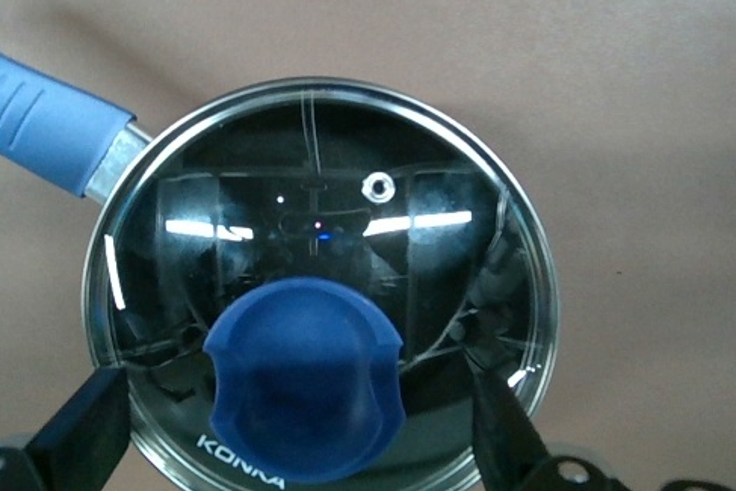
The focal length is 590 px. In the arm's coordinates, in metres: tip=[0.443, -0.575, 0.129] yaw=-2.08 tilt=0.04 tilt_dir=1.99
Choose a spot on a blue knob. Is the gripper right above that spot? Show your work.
Blue knob: at (309, 408)
Where the gripper would land: (304, 390)
Error right in the picture ≈ 0.001 m
Error up in the picture ≈ -0.006 m
Picture right, in the arm's axes = (cos(yaw), sin(yaw)) = (cos(-2.08), sin(-2.08)) = (-0.487, -0.873)
Picture up, in the arm's axes = (-sin(yaw), cos(yaw)) = (0.873, -0.487)
Move = error right × picture right + error up × picture up = 0.001 × (-0.487, -0.873) + (-0.006) × (0.873, -0.487) = (-0.006, 0.002) m
New position = tip + move = (0.443, -0.575) + (-0.006, 0.002) = (0.437, -0.573) m
Distance to move = √((-0.006)² + 0.002²) = 0.006 m
Lined up (within 0.02 m)? 0.006 < 0.02, so yes
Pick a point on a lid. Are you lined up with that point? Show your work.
Lid: at (342, 186)
Where the gripper would land: (304, 390)
Error right in the picture ≈ 0.012 m
Error up in the picture ≈ 0.056 m
Picture right, in the arm's axes = (cos(yaw), sin(yaw)) = (cos(-2.08), sin(-2.08)) = (-0.487, -0.873)
Picture up, in the arm's axes = (-sin(yaw), cos(yaw)) = (0.873, -0.487)
Move = error right × picture right + error up × picture up = 0.012 × (-0.487, -0.873) + 0.056 × (0.873, -0.487) = (0.043, -0.038) m
New position = tip + move = (0.443, -0.575) + (0.043, -0.038) = (0.486, -0.613) m
Distance to move = √(0.043² + (-0.038)²) = 0.057 m
Lined up (within 0.02 m)? 0.057 ≥ 0.02, so no
